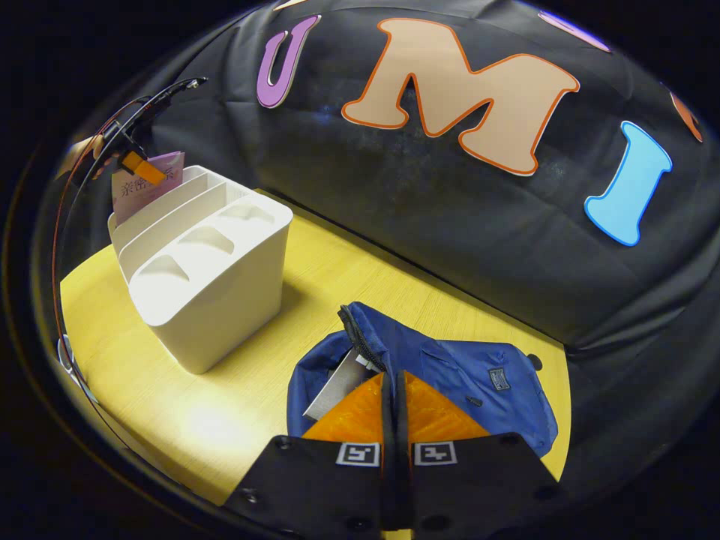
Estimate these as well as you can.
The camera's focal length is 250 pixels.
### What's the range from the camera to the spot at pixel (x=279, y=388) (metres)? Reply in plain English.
I'd estimate 0.300m.

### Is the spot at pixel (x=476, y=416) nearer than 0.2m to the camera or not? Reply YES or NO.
NO

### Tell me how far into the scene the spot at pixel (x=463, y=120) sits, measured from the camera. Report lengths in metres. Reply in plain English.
The camera is 0.291m from the spot at pixel (x=463, y=120).

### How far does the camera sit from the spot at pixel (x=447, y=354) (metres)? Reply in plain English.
About 0.341m from the camera.

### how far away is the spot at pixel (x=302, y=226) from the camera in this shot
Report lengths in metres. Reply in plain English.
I'd say 0.609m.

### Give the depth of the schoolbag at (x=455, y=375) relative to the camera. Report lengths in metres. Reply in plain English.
It's 0.316m away.

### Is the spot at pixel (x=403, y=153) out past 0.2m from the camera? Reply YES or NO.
YES

